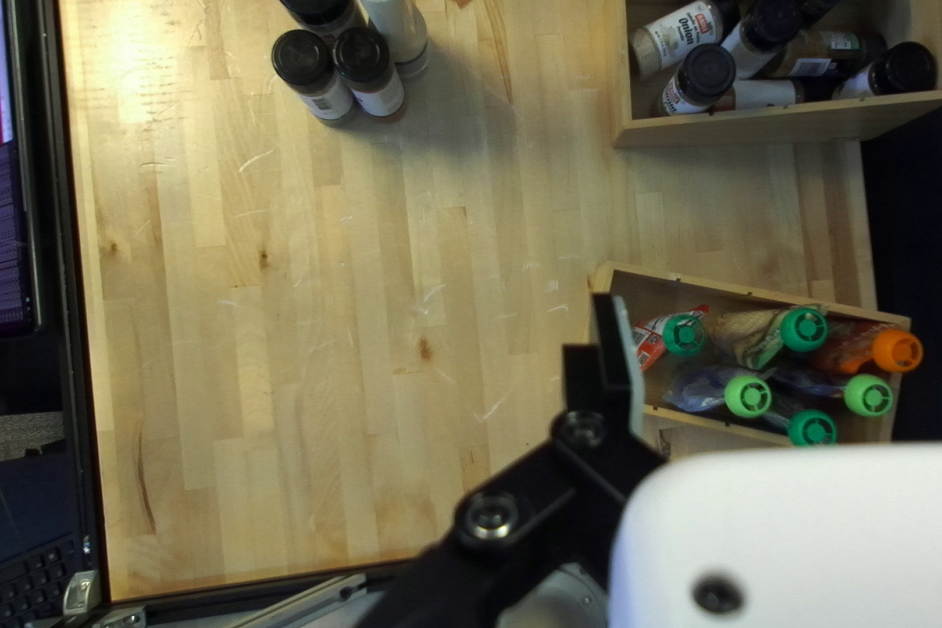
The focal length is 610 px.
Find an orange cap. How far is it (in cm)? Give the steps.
Location: (897, 351)
Edge pixels: (896, 329), (896, 373)
Size in pixels = 373 - 329 = 44 px
Actual size ≈ 3.2 cm
Distance from the camera = focal length * actual size / size in pixels = 610 * 3.2 / 44 = 44.4 cm
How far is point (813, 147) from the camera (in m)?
0.626
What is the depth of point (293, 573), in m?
0.575
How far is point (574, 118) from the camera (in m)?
0.606
